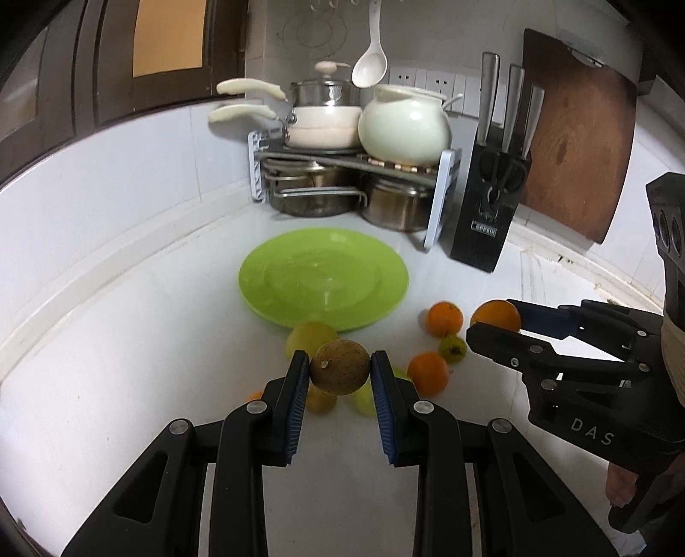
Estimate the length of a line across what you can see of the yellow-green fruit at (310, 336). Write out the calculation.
True size ≈ 4.5 cm
Edges: (286, 356), (325, 325)
Size in pixels = sqrt((325 - 286)^2 + (356 - 325)^2) = 50 px
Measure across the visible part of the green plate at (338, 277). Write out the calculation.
True size ≈ 21.9 cm
Edges: (239, 272), (407, 285)
Size in pixels = sqrt((407 - 239)^2 + (285 - 272)^2) = 169 px
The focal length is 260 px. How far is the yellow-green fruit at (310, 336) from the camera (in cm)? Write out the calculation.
Distance from the camera = focal length * true size / size in pixels = 260 * 4.5 / 50 = 23.4 cm
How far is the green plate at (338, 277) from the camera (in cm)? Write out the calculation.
Distance from the camera = focal length * true size / size in pixels = 260 * 21.9 / 169 = 33.7 cm
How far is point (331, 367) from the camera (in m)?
0.114
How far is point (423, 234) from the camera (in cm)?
48.2
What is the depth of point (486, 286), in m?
0.362
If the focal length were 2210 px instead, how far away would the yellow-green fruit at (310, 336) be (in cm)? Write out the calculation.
Distance from the camera = focal length * true size / size in pixels = 2210 * 4.5 / 50 = 198.9 cm
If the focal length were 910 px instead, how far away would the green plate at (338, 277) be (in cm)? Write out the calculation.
Distance from the camera = focal length * true size / size in pixels = 910 * 21.9 / 169 = 117.9 cm
